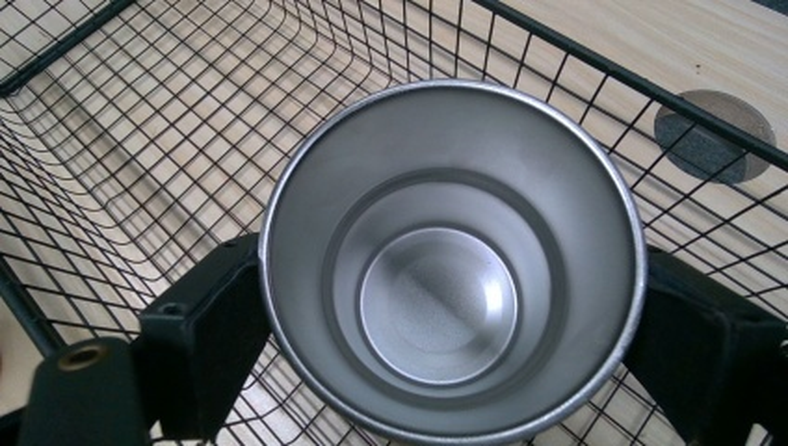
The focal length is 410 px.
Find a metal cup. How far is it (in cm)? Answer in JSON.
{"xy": [452, 255], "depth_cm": 10.6}
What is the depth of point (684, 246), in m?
0.155
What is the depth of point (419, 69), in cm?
20.9
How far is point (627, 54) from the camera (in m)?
0.202
